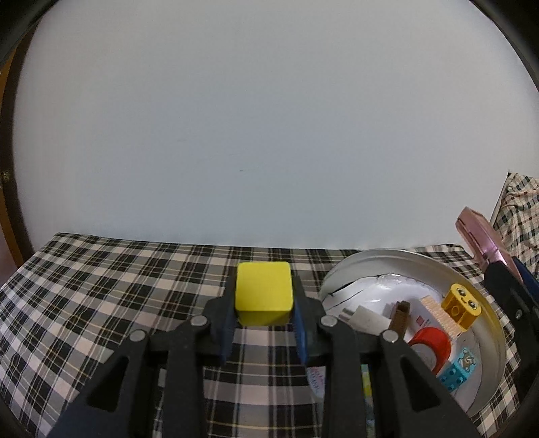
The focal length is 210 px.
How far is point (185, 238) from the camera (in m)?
0.375
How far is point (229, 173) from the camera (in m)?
0.329
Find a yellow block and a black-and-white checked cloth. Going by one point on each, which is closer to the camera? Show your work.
Yellow block: at (264, 298), depth ≈ 10.1 cm
Black-and-white checked cloth: at (96, 295), depth ≈ 22.1 cm
Compare the depths: 10.1 < 22.1
Answer: yellow block
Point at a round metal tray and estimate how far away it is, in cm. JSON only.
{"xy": [373, 262], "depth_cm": 26.9}
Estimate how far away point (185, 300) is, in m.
0.250
